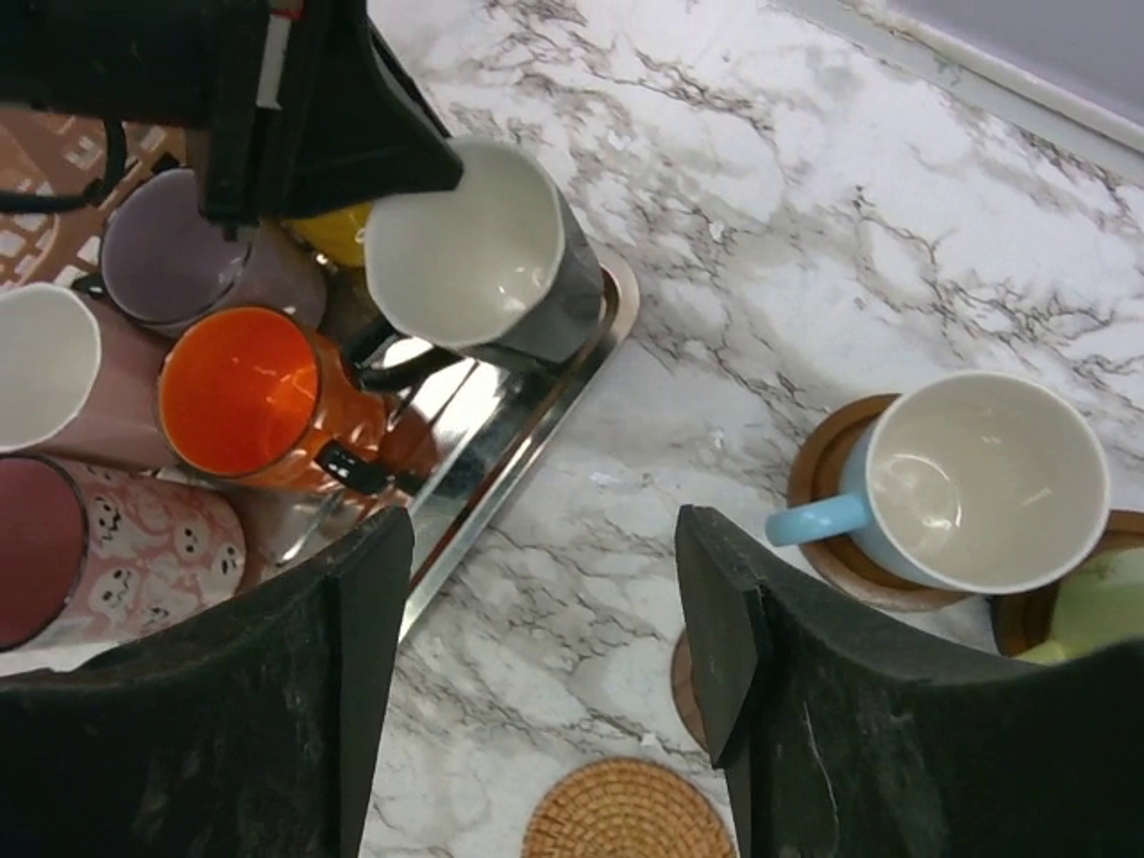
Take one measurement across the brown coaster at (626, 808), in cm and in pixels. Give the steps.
Real span ≈ 8.7 cm
Edges: (537, 808), (712, 808)
Span in the image = 712 - 537 = 175 px
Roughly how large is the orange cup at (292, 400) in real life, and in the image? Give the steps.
Real span ≈ 11.4 cm
Edges: (159, 393), (387, 405)
Span in the image = sqrt((387 - 159)^2 + (405 - 393)^2) = 228 px
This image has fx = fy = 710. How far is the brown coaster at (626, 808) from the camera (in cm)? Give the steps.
Depth = focal length * real span / span in the image = 710 * 8.7 / 175 = 35.3 cm
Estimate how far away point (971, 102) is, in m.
0.402
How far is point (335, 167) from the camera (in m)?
0.246
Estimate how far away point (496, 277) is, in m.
0.323
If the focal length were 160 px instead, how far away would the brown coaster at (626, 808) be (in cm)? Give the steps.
Depth = focal length * real span / span in the image = 160 * 8.7 / 175 = 8.0 cm
